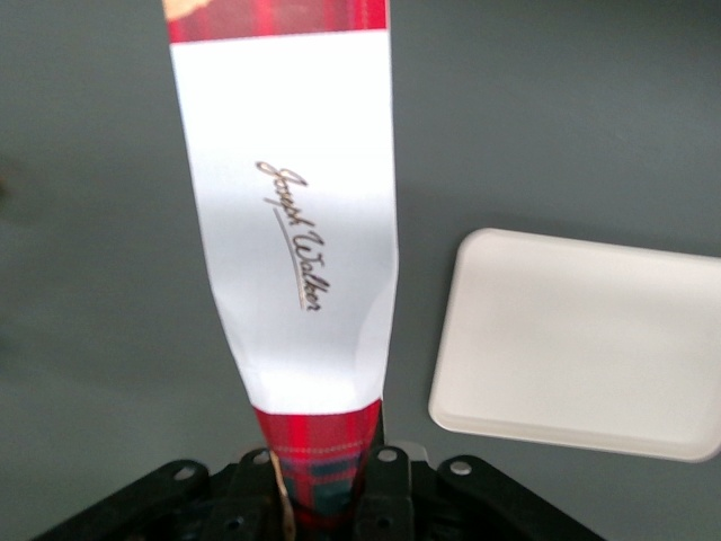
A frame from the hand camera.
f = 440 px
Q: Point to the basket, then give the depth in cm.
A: basket not found
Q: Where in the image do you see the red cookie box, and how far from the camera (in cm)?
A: (295, 214), 7.4 centimeters
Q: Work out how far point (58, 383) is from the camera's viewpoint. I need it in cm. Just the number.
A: 57.7
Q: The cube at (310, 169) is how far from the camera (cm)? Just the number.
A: not found
